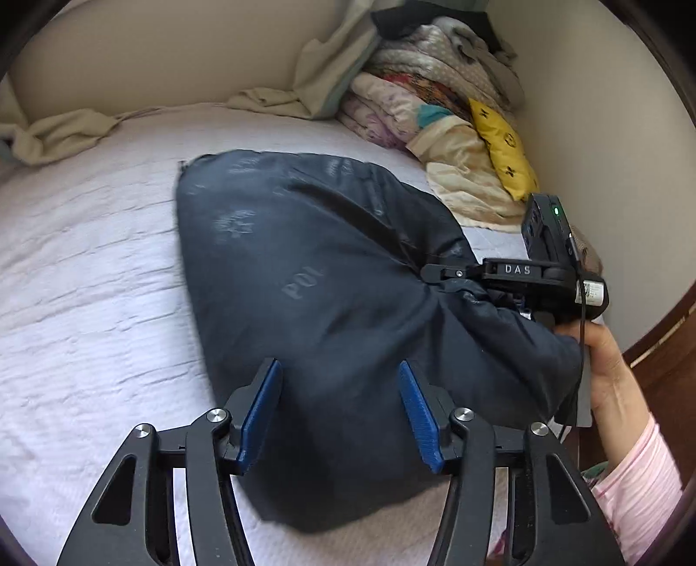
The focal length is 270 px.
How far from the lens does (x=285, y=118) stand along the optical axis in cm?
67.1

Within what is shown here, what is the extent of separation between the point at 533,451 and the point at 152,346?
1.121 feet

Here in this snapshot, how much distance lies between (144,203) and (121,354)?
0.953ft

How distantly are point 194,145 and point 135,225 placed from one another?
0.29 meters

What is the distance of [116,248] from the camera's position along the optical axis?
0.992 feet

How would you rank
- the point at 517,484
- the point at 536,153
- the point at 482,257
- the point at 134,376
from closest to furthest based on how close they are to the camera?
the point at 517,484 < the point at 134,376 < the point at 482,257 < the point at 536,153

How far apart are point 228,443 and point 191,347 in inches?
9.72

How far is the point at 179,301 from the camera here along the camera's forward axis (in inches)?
11.58

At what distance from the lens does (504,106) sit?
610 millimetres

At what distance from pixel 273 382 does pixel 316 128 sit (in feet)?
2.56

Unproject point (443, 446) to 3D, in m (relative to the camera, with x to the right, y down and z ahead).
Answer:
(0.031, 0.044, 0.065)

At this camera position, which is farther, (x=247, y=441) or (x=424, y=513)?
(x=424, y=513)

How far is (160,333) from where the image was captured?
0.26 m

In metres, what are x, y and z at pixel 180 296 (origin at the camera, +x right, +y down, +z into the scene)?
(-0.203, 0.001, 0.298)

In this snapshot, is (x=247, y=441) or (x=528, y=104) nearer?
(x=247, y=441)

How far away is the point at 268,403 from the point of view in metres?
0.09

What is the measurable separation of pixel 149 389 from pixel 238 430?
0.25 metres

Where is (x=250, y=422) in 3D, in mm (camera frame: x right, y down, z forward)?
(-27, 39, 72)

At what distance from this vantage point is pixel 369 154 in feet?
2.09

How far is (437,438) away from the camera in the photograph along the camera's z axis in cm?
6.8

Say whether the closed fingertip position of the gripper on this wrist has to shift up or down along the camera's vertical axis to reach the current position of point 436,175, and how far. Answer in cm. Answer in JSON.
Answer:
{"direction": "up", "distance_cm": 34.5}

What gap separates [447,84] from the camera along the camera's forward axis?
0.53 meters

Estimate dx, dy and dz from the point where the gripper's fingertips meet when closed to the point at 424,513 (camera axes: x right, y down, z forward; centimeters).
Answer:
(10.4, 22.8, 10.0)

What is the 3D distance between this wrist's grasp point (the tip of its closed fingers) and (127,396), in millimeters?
260

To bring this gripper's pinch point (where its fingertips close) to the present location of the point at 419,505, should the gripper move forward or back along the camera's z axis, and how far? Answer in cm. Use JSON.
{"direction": "forward", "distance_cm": 10.5}

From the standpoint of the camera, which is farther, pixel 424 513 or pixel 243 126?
pixel 243 126

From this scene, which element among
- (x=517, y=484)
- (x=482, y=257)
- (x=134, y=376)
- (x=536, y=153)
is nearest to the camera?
(x=517, y=484)
